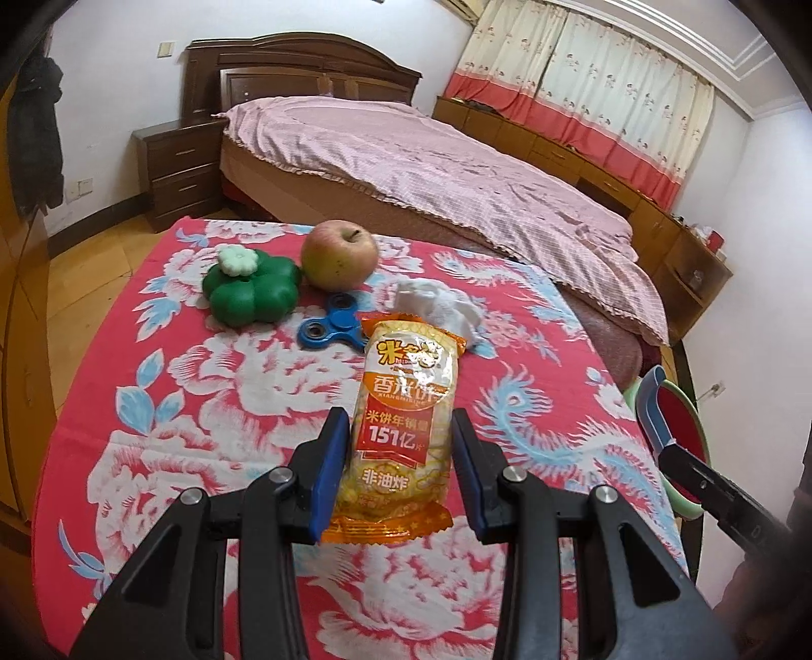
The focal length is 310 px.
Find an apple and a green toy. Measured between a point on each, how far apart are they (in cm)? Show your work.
Apple: at (339, 253), depth ≈ 25.6 cm
Green toy: at (249, 285), depth ≈ 23.8 cm
Offset across the image ≈ 8.0 cm
Depth offset = 25.6 - 23.8 = 1.8 cm
Total distance = √(offset across the image² + depth offset²) = √(8.0² + 1.8²) = 8.2 cm
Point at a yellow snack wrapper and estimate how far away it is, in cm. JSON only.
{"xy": [393, 484], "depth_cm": 9.9}
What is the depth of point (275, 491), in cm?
6.9
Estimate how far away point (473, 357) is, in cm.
28.6
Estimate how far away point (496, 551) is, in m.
0.164
